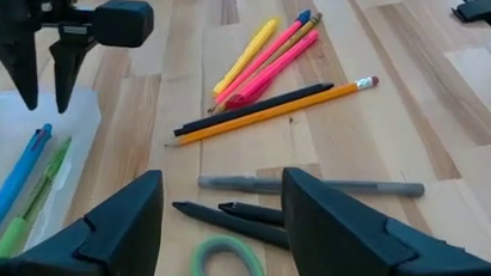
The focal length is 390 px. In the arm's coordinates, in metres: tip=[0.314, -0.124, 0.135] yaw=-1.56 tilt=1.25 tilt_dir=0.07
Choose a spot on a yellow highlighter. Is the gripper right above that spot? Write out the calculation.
Yellow highlighter: pixel (262, 37)
Going straight down, the gripper lands: below the picture
Offset right in the picture: about 0.047 m
Offset up in the picture: about 0.305 m
Picture right, in the arm's axes = (cos(yaw), sin(yaw)) = (cos(-1.56), sin(-1.56)) = (0.011, -1.000)
Picture up, in the arm's axes = (-sin(yaw), cos(yaw)) = (1.000, 0.011)
Move = offset right * picture right + offset up * picture up = 0.047 * (0.011, -1.000) + 0.305 * (1.000, 0.011) = (0.306, -0.044) m
Goal = tip + move = (0.314, -0.124) + (0.306, -0.044) = (0.620, -0.168) m
Distance to move = sqrt(0.306^2 + (-0.044)^2) = 0.309 m
Lined up (within 0.02 m)? 0.309 >= 0.02, so no
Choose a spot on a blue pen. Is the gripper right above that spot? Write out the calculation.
Blue pen: pixel (1, 204)
Going straight down, the gripper lands: below the picture
Offset right in the picture: about -0.183 m
Offset up in the picture: about 0.121 m
Picture right, in the arm's axes = (cos(yaw), sin(yaw)) = (cos(-1.56), sin(-1.56)) = (0.011, -1.000)
Picture up, in the arm's axes = (-sin(yaw), cos(yaw)) = (1.000, 0.011)
Move = offset right * picture right + offset up * picture up = -0.183 * (0.011, -1.000) + 0.121 * (1.000, 0.011) = (0.119, 0.184) m
Goal = tip + move = (0.314, -0.124) + (0.119, 0.184) = (0.433, 0.060) m
Distance to move = sqrt(0.119^2 + 0.184^2) = 0.219 m
Lined up (within 0.02 m)? 0.219 >= 0.02, so no
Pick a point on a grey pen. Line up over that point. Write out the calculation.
Grey pen: pixel (238, 183)
Going straight down, the gripper lands: below the picture
Offset right in the picture: about 0.002 m
Offset up in the picture: about 0.121 m
Picture right, in the arm's axes = (cos(yaw), sin(yaw)) = (cos(-1.56), sin(-1.56)) = (0.011, -1.000)
Picture up, in the arm's axes = (-sin(yaw), cos(yaw)) = (1.000, 0.011)
Move = offset right * picture right + offset up * picture up = 0.002 * (0.011, -1.000) + 0.121 * (1.000, 0.011) = (0.121, -0.001) m
Goal = tip + move = (0.314, -0.124) + (0.121, -0.001) = (0.435, -0.125) m
Distance to move = sqrt(0.121^2 + (-0.001)^2) = 0.121 m
Already lined up (within 0.02 m)? 0.121 >= 0.02, so no
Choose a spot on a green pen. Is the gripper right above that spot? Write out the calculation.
Green pen: pixel (10, 244)
Going straight down, the gripper lands: below the picture
Offset right in the picture: about -0.165 m
Offset up in the picture: about 0.088 m
Picture right, in the arm's axes = (cos(yaw), sin(yaw)) = (cos(-1.56), sin(-1.56)) = (0.011, -1.000)
Picture up, in the arm's axes = (-sin(yaw), cos(yaw)) = (1.000, 0.011)
Move = offset right * picture right + offset up * picture up = -0.165 * (0.011, -1.000) + 0.088 * (1.000, 0.011) = (0.086, 0.166) m
Goal = tip + move = (0.314, -0.124) + (0.086, 0.166) = (0.400, 0.042) m
Distance to move = sqrt(0.086^2 + 0.166^2) = 0.187 m
Lined up (within 0.02 m)? 0.187 >= 0.02, so no
